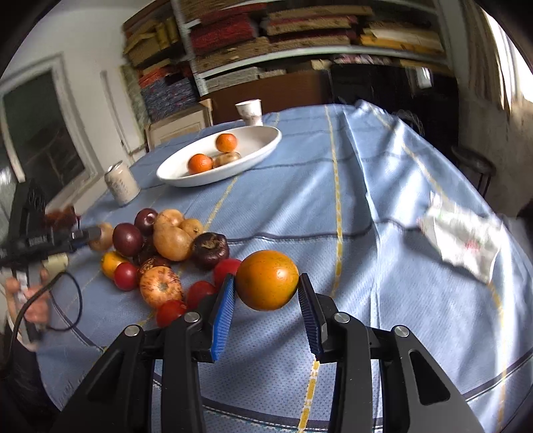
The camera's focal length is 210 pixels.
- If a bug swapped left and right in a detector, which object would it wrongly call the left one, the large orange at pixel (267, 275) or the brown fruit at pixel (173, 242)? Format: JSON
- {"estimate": "the large orange"}
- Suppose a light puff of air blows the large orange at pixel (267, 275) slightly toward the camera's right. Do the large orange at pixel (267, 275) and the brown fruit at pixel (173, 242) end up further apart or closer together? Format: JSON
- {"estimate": "further apart"}
